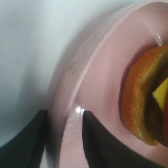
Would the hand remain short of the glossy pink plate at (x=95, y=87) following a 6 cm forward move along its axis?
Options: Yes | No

No

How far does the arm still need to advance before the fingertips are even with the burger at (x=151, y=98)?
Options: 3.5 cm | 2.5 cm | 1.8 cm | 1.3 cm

3.5 cm

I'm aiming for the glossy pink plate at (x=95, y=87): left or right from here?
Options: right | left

right

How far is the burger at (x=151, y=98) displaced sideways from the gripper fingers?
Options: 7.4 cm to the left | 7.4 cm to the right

7.4 cm to the right

